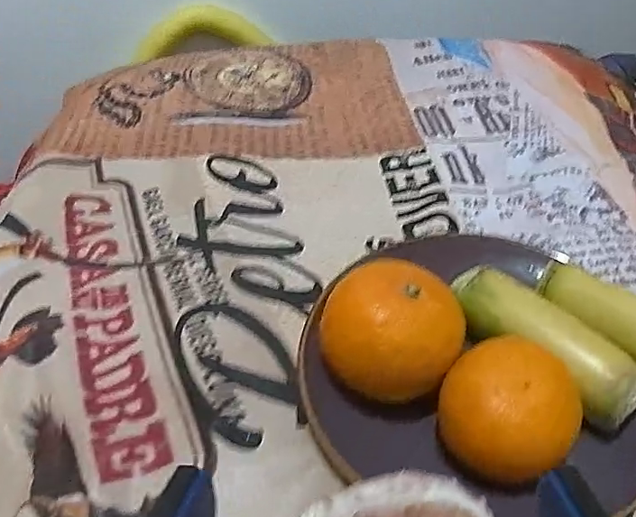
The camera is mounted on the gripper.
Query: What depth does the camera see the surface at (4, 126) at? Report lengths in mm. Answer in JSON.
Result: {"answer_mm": 1228}
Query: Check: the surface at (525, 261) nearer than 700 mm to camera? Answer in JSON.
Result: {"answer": true}
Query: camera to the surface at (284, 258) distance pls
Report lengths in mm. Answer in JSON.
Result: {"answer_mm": 364}
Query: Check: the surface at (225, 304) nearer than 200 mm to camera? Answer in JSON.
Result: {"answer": false}
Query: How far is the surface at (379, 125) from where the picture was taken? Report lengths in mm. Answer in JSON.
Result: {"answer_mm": 503}
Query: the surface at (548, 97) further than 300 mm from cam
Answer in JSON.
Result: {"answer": true}
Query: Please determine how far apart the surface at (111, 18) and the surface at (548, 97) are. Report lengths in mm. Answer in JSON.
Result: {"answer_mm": 1044}
